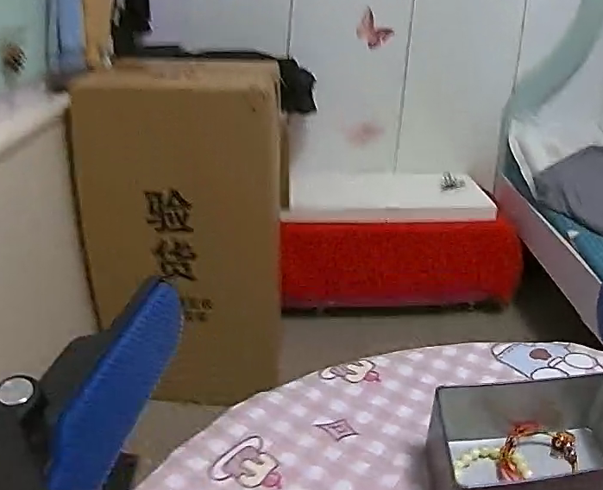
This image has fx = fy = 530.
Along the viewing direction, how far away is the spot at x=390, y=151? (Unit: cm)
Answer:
180.8 centimetres
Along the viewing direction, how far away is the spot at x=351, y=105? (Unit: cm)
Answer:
173.4 centimetres
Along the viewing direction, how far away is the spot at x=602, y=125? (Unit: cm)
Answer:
173.5 centimetres
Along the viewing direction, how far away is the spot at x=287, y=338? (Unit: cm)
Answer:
163.2 centimetres
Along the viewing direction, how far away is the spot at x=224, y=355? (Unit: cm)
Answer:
131.8 centimetres
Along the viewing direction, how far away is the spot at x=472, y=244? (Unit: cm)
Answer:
157.2 centimetres
